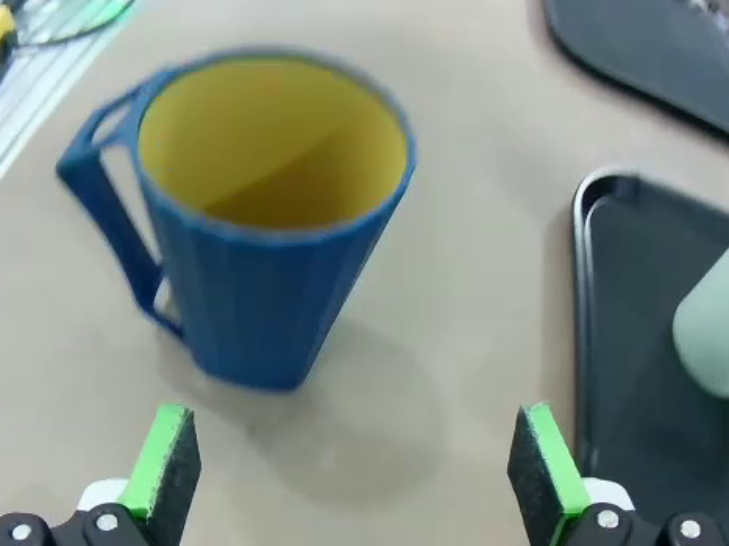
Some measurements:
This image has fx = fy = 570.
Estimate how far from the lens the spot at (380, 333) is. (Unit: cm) roughly 25.8cm
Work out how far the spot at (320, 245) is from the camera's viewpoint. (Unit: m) roughly 0.137m
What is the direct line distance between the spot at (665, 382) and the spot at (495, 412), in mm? roughly 106mm
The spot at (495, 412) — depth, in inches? roughly 9.7in
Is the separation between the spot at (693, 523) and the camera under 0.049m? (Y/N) N
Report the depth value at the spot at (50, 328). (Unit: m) roughly 0.224m
